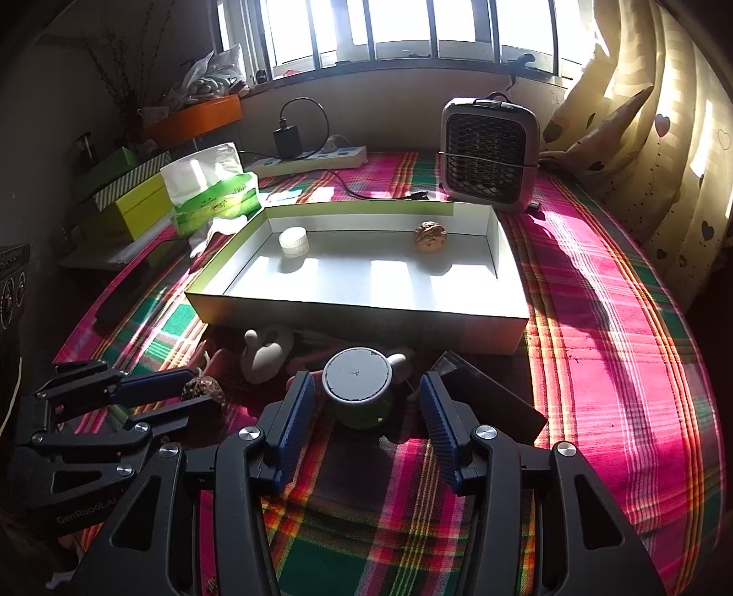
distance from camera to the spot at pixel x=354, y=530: 10.4 cm.
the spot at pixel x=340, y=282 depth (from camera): 23.2 cm.
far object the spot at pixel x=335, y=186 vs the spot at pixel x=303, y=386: The spot at pixel x=335, y=186.
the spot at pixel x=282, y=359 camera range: 16.1 cm.
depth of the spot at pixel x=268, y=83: 53.3 cm.
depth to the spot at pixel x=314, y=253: 26.7 cm.
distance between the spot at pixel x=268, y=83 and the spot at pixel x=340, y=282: 68.2 cm.
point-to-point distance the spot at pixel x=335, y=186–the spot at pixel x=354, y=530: 41.7 cm.
